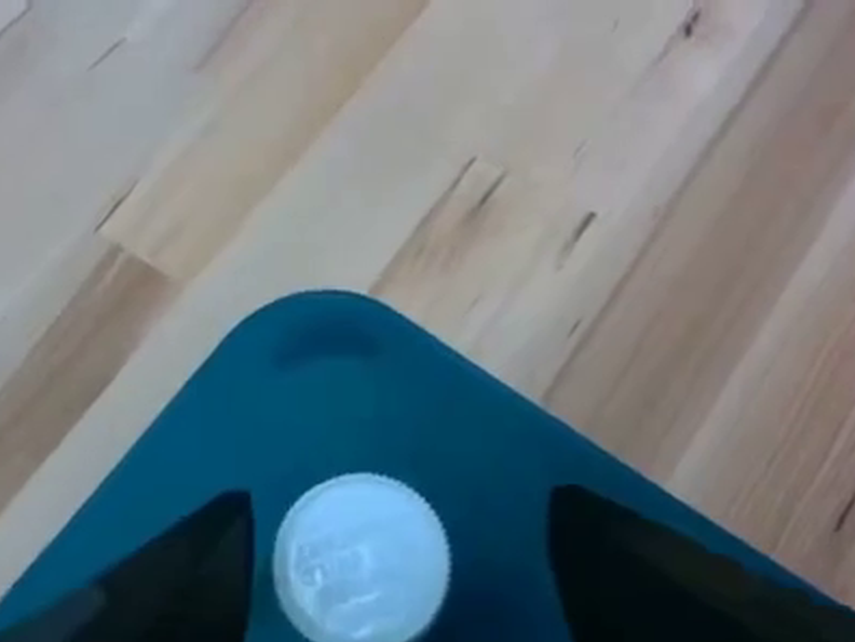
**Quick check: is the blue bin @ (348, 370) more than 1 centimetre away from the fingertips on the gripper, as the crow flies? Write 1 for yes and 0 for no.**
1

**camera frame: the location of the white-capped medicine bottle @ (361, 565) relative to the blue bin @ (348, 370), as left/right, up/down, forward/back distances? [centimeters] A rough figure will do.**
0 to the right, 3 down and 2 back

